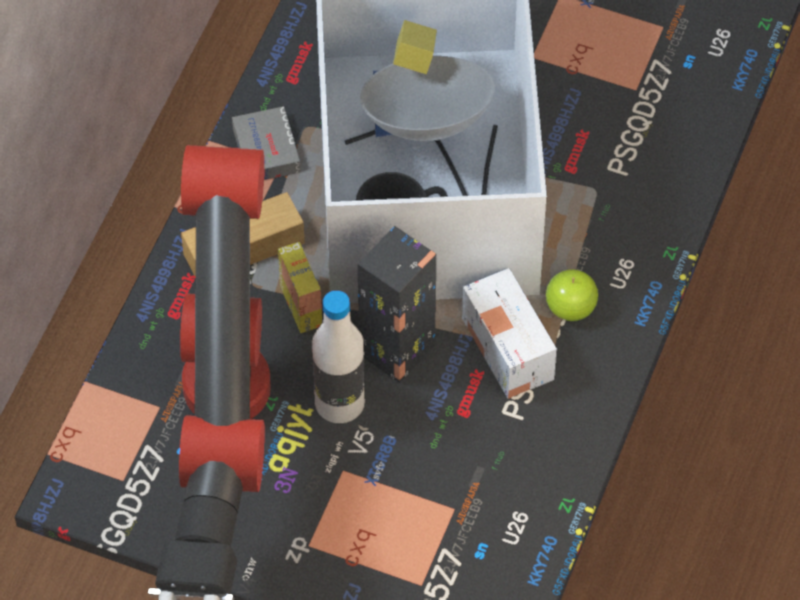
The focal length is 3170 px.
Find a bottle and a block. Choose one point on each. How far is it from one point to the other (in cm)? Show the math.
Bottle: pixel (338, 362), depth ~ 372.2 cm
Block: pixel (415, 47), depth ~ 393.4 cm
Difference across the image ~ 39.7 cm
Depth difference = 393.4 - 372.2 = 21.2 cm
Distance = sqrt(difference across the image**2 + depth difference**2) = sqrt(39.7**2 + 21.2**2) = 45.0 cm
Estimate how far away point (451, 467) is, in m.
3.809
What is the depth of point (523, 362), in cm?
379.9
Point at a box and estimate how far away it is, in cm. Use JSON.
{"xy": [269, 138], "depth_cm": 402.9}
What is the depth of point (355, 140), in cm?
405.0
